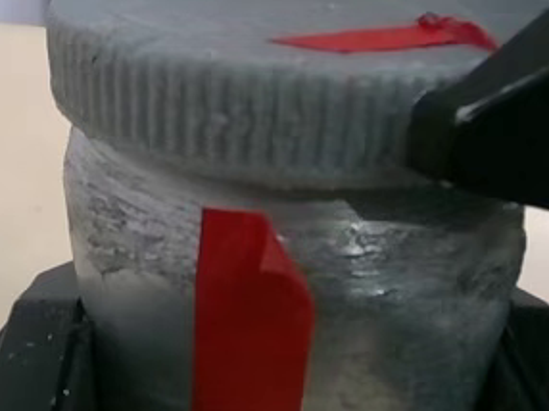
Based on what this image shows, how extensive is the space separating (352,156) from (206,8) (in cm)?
2.0

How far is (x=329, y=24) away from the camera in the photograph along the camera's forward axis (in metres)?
0.064

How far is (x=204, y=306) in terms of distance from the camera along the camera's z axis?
60 millimetres

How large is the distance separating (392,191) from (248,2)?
2.3 cm

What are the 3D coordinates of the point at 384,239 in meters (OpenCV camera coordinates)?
(0.008, 0.003, 0.059)

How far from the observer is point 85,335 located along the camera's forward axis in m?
0.071

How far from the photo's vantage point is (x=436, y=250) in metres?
0.061

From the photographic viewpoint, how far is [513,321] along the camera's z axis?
76 millimetres

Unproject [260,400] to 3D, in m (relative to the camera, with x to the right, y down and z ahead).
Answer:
(-0.001, 0.016, 0.063)

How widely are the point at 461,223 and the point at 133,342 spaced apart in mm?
30

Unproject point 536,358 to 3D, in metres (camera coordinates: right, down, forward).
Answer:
(0.024, 0.014, 0.071)

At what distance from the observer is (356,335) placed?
2.39 inches

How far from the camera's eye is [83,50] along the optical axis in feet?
0.195

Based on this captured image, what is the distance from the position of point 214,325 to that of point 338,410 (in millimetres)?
13

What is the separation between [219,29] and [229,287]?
20mm

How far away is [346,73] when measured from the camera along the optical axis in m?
0.055

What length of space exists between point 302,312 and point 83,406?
23 mm

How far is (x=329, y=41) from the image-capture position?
0.060 meters
